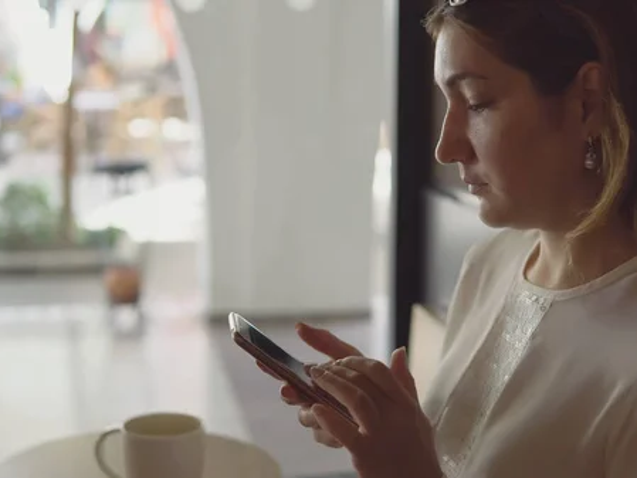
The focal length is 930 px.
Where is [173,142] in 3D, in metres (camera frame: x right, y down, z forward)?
(-0.89, -0.59, 5.76)

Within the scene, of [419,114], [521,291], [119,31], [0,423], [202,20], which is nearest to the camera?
[521,291]

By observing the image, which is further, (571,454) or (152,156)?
(152,156)

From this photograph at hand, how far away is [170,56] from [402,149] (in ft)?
12.1

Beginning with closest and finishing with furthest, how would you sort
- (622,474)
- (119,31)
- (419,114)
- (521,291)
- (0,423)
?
(622,474) → (521,291) → (419,114) → (0,423) → (119,31)

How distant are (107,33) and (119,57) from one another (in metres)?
0.17

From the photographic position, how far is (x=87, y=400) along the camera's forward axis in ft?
10.5

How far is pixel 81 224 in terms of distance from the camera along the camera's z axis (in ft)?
17.2

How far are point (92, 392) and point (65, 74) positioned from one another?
1.85m

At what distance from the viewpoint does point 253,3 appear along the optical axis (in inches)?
152

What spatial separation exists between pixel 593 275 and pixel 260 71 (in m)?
3.13

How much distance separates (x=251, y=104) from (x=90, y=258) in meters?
1.58

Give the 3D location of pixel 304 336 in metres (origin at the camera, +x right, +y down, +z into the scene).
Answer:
(-0.02, 0.11, 1.04)

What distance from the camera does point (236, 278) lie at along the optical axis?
4.14 metres

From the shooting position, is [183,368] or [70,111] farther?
[70,111]

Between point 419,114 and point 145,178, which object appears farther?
point 145,178

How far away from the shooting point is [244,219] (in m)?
4.09

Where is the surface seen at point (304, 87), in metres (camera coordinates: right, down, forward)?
(-0.06, -0.64, 3.96)

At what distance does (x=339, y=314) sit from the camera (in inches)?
166

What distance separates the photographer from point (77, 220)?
5.23 meters

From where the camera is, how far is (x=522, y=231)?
3.73ft

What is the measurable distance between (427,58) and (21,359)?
2398 millimetres

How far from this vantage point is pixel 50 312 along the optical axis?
4.23 meters
